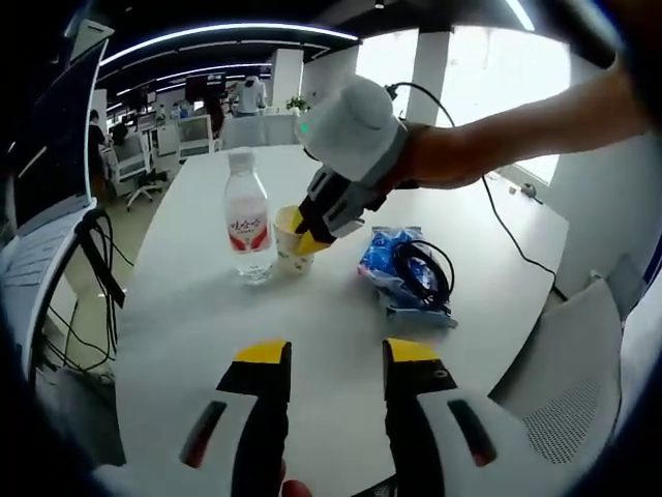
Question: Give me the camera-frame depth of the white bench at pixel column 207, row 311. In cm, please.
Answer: In this image, the depth of the white bench at pixel column 207, row 311 is roughly 23.3 centimetres.

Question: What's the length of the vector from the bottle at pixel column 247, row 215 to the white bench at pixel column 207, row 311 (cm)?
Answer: The white bench at pixel column 207, row 311 lies at a distance from the bottle at pixel column 247, row 215 of about 13.5 centimetres.

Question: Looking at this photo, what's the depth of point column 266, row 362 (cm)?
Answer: The camera's distance to point column 266, row 362 comes out to 7.6 centimetres.

